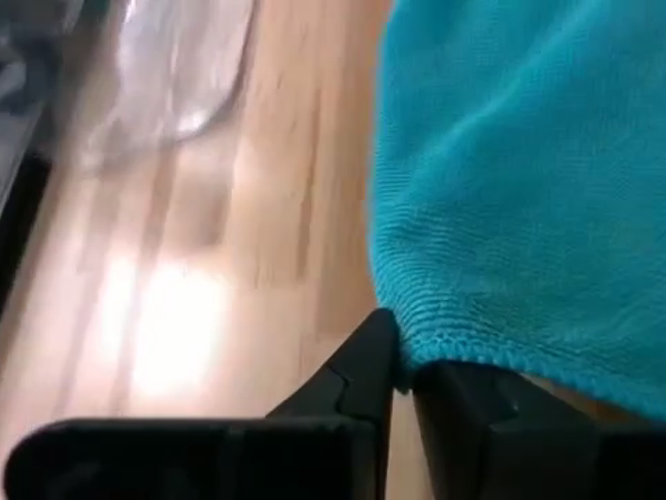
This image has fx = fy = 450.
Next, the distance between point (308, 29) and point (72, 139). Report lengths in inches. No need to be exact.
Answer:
~8 in
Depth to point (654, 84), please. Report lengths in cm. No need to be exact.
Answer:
~11 cm
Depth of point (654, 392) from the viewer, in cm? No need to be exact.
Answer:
~9 cm
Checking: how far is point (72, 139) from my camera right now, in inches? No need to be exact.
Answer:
~13 in
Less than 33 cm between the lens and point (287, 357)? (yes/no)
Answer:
yes
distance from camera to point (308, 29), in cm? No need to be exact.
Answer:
~21 cm
